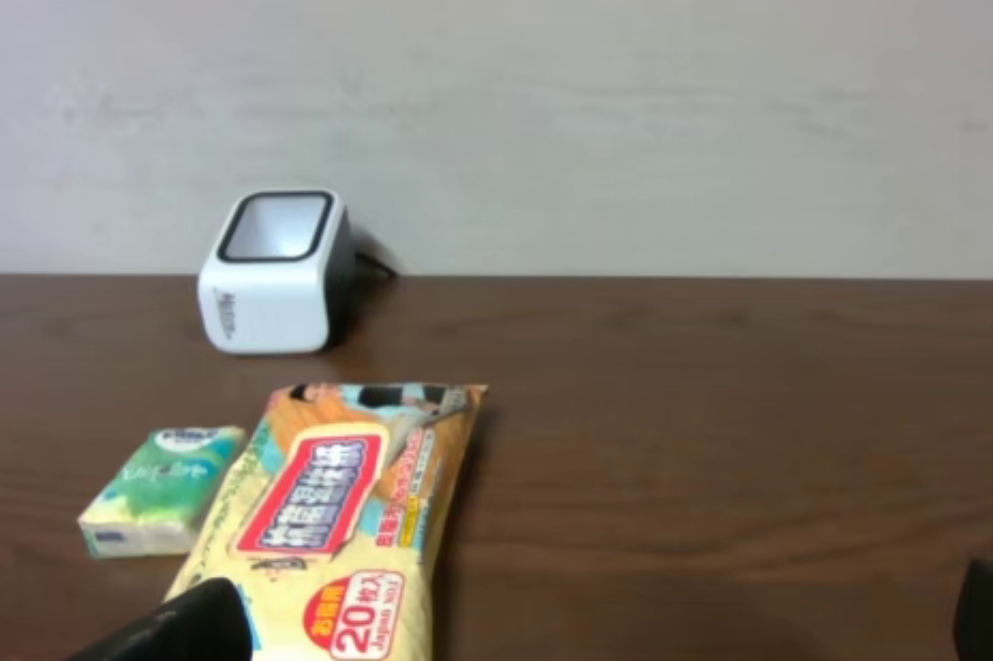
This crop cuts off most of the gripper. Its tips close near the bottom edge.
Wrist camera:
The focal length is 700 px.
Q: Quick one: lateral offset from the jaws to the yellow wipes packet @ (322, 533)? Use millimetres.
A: Estimate: 111 millimetres left.
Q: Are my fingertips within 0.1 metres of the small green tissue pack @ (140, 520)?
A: no
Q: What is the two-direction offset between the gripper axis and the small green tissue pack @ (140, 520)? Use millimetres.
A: Move the gripper 204 millimetres left and 116 millimetres down.
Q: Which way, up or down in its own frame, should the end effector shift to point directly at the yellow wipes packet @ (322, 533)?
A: In gripper coordinates, pointing straight at the yellow wipes packet @ (322, 533) requires the gripper to move down.
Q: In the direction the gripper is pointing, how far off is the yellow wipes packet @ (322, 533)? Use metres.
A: Around 0.160 metres to go.
